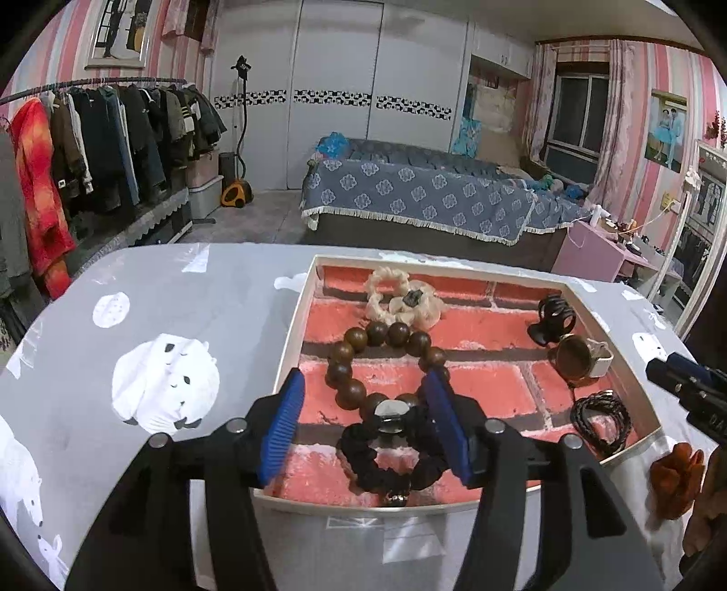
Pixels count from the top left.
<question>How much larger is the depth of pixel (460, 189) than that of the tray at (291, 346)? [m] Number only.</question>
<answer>1.16</answer>
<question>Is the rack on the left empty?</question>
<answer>No, clothes are hanging on it.</answer>
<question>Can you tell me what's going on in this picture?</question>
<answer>A gripper is held over a brick-patterned tray of beads, hair ties and other accessories on a table, in a bedroom with a bed and a rack of clothes behind it.</answer>
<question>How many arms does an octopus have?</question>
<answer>An octopus has eight arms.</answer>
